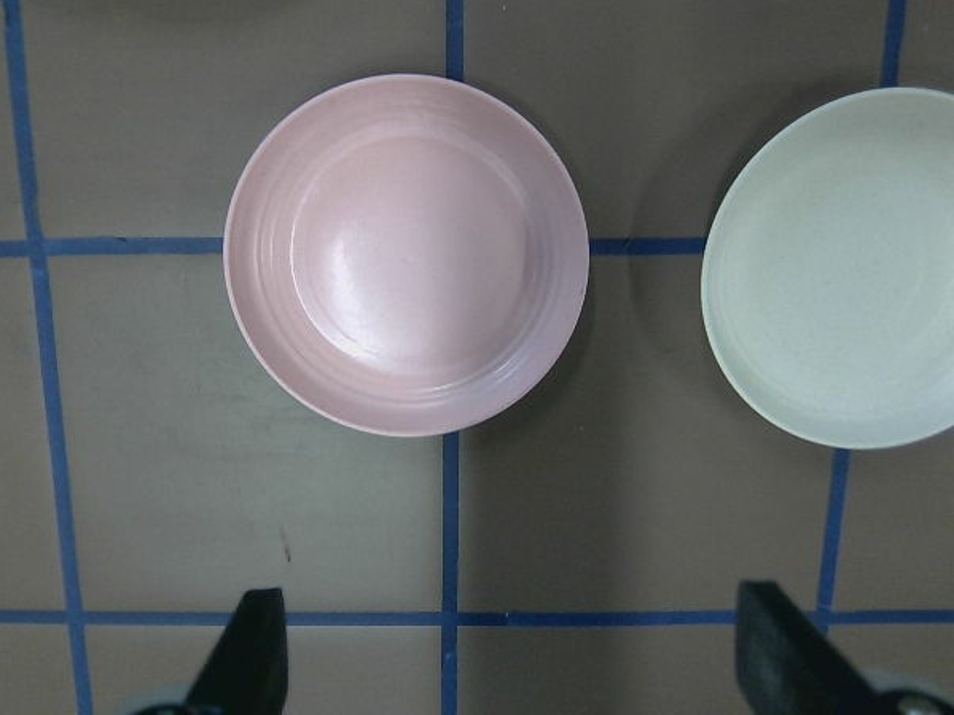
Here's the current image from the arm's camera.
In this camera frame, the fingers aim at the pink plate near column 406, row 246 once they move up.
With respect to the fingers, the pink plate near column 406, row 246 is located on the left.
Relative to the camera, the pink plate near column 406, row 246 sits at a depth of 43cm.
